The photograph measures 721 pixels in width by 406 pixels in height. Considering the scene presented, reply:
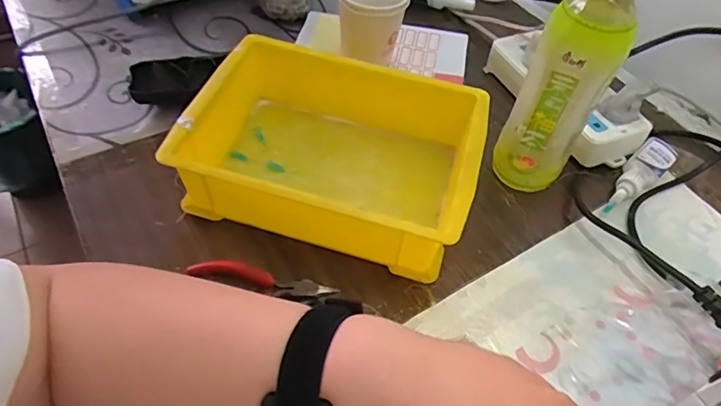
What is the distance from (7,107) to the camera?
107.7 centimetres

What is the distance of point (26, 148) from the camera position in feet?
3.51

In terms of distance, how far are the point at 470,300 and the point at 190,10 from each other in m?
0.50

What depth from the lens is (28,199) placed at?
3.898ft

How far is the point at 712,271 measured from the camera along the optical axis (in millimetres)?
437

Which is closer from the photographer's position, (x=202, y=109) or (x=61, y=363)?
(x=61, y=363)

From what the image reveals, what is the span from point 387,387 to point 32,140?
1.12 meters

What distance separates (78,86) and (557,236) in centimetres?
51.3

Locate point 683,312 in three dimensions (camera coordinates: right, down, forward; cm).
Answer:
(26.5, 9.0, 40.5)

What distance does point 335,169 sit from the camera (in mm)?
483

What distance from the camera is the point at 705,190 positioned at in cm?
49.8

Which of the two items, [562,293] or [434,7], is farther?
[434,7]

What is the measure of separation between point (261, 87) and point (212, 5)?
0.20 m

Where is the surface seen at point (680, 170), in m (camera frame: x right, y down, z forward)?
(0.334, -0.034, 0.518)

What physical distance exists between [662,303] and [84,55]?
0.63 meters

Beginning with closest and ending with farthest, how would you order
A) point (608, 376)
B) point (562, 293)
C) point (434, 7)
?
point (608, 376) → point (562, 293) → point (434, 7)

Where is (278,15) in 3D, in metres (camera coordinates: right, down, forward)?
(-0.101, -0.230, 0.616)

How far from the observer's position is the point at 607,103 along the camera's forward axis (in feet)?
1.60

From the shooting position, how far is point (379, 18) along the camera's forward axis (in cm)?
49.1

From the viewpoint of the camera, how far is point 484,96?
1.488ft

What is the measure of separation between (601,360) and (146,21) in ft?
1.96

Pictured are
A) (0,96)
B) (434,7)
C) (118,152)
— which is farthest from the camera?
(0,96)

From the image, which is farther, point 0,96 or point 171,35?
point 0,96
